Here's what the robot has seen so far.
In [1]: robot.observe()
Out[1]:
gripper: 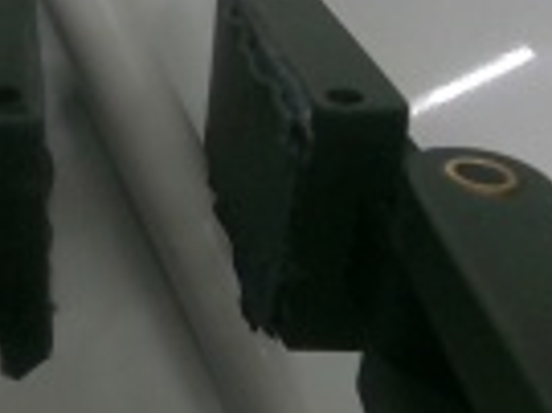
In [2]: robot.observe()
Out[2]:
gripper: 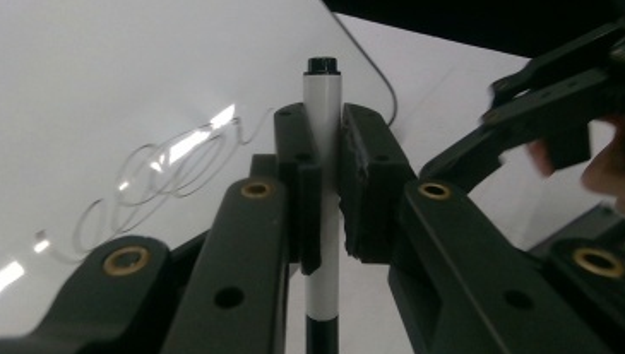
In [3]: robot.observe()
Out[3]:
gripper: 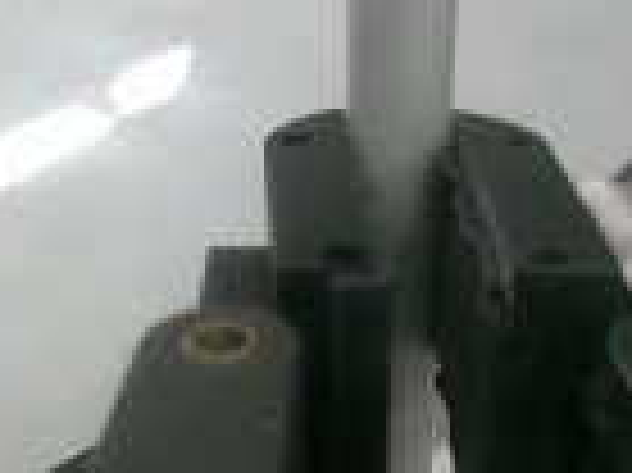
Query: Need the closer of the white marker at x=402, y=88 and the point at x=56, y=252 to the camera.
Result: The white marker at x=402, y=88.
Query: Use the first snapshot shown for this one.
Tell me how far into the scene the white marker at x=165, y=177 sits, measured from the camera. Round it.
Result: 0.10 m.
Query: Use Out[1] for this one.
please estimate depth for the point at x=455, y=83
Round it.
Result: 0.12 m.
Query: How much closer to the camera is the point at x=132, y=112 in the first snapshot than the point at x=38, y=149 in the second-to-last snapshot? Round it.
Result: 0.08 m.
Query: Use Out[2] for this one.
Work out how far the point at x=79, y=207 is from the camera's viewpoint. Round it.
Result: 0.19 m.
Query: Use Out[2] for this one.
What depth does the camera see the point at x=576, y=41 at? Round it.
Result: 0.18 m.
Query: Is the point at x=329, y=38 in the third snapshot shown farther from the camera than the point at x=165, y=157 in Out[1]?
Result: Yep.
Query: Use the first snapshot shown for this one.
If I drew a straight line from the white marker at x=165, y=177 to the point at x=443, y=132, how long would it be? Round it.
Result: 0.04 m.
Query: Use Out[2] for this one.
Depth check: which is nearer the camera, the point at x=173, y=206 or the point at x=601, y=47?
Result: The point at x=601, y=47.
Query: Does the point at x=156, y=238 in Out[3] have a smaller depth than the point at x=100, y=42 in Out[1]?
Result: Nope.
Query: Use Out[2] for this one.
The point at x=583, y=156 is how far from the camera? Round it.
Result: 0.19 m.
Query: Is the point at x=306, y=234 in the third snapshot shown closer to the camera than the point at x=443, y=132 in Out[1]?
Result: Yep.
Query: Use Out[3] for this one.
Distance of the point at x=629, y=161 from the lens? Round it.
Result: 0.29 m.
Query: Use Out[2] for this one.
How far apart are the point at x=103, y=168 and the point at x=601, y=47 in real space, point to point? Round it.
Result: 0.25 m.
